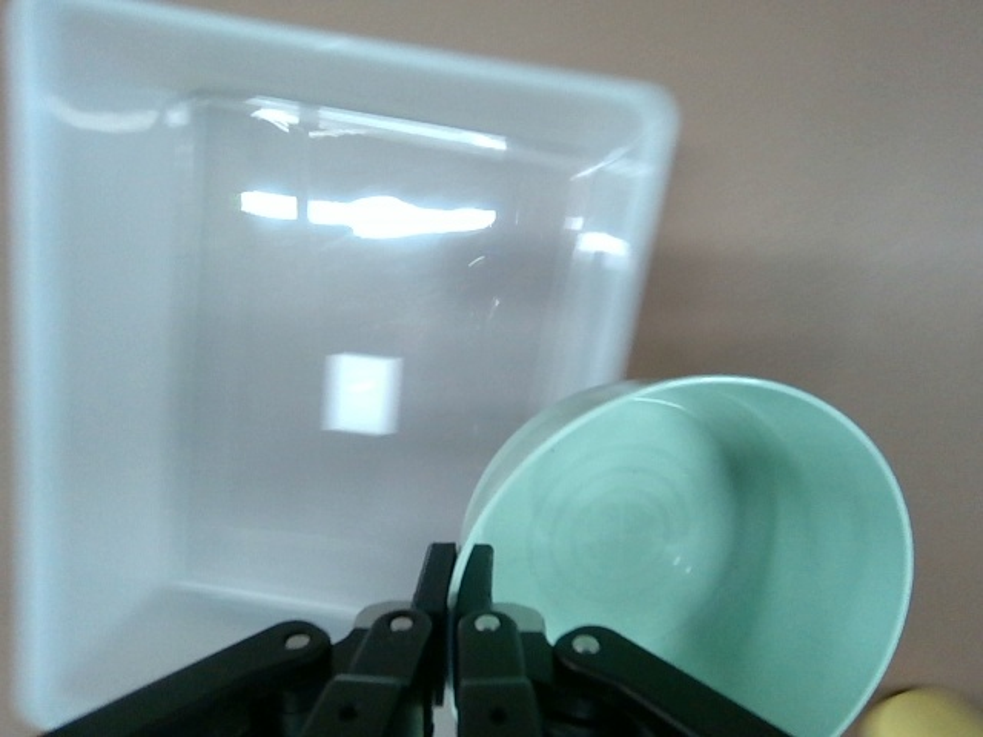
The span of the small white label from edge to edge is 0.044m.
Of the small white label and the mint green bowl, the shallower in depth is the mint green bowl.
